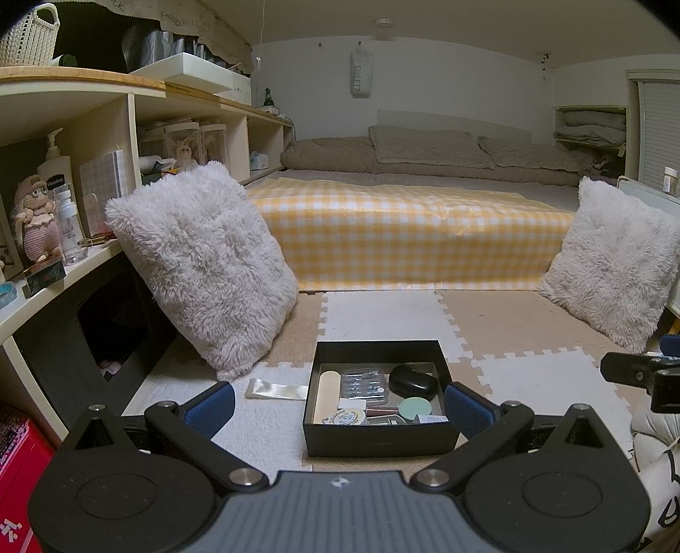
For this image, determine the depth of point [262, 75]. Answer in m. Digits only. -> 1.680
I need to know if point [261, 492] is closer than 0.1m to the camera. Return a boolean. -> true
Point [395, 131] — depth? Answer in m. Digits only. -> 1.757
farther from camera: point [369, 479] or point [586, 332]? -> point [586, 332]
Distance, point [586, 332] to point [329, 151]? Answer in m. Digits only. -> 1.576
How do point [215, 458] and point [329, 151] compare, which is closer to the camera? -> point [215, 458]
